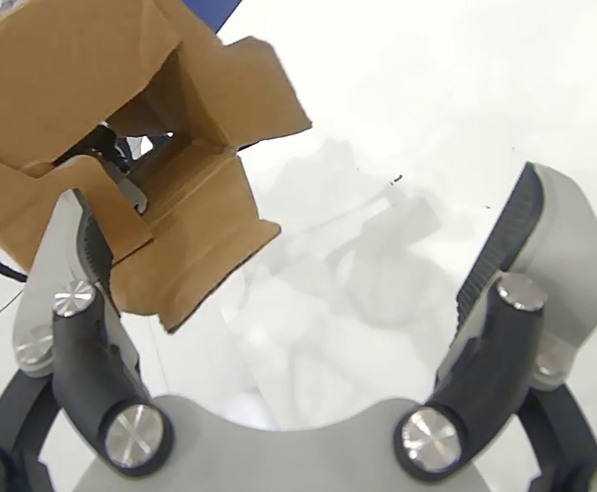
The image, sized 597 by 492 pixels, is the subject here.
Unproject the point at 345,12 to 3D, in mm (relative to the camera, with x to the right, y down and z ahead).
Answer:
(63, -279, 452)

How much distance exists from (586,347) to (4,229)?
282mm

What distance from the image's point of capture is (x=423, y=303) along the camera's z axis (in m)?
0.30

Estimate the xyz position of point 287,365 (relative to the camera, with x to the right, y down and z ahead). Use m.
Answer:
(-0.006, 0.094, 0.346)

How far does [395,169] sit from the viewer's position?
34.5cm

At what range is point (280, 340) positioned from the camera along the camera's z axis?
35.9 cm

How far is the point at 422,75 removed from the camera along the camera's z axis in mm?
358

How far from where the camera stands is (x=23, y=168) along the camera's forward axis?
0.379ft

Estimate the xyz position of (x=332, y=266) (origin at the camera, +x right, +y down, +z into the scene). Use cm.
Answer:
(3.2, 1.6, 35.0)

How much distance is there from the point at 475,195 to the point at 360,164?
10.4 cm

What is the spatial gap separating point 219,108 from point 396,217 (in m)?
0.22

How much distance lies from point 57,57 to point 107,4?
22 mm

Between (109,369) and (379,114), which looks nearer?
(109,369)

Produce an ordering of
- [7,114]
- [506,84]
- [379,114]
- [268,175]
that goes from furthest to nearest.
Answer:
[268,175], [379,114], [506,84], [7,114]

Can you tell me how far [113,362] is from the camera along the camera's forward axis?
0.08m

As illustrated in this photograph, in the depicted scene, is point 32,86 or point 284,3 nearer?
point 32,86

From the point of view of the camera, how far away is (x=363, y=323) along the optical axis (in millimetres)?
321

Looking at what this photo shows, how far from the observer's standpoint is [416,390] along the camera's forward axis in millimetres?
285

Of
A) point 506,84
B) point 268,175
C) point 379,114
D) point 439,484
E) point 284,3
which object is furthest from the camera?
point 284,3

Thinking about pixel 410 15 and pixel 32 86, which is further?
pixel 410 15

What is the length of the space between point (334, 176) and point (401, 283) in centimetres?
12.0

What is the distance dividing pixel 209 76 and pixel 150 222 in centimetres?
5.9

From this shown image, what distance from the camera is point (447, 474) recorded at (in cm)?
5.7
